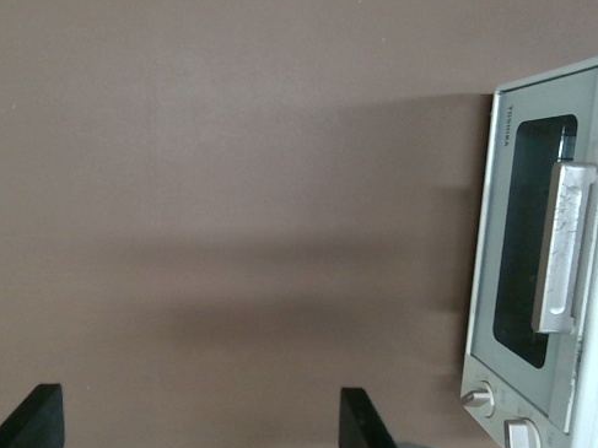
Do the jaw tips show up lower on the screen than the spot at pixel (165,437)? No
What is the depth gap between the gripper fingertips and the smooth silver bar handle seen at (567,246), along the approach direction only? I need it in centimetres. Roughly 21.2 centimetres
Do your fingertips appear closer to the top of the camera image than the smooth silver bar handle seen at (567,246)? No
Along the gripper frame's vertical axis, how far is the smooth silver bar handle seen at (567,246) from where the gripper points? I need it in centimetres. Up by 1.1 centimetres
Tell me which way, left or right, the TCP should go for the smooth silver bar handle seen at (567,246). Right
